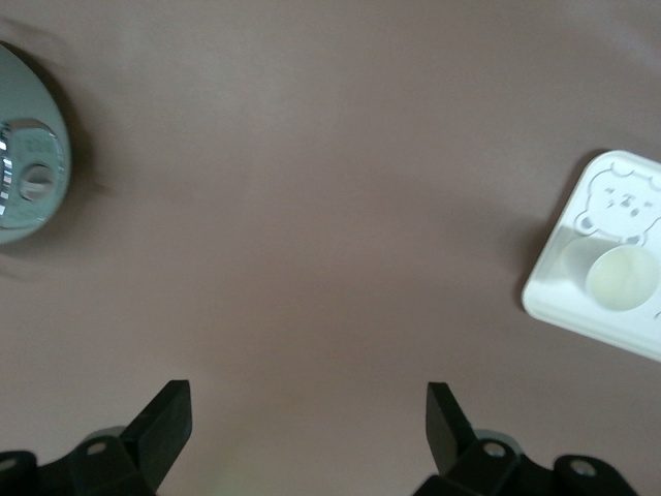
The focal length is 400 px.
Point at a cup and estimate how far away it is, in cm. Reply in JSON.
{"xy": [618, 274], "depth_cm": 42.0}
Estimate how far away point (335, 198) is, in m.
0.50
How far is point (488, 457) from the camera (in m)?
0.10
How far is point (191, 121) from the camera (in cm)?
48.4
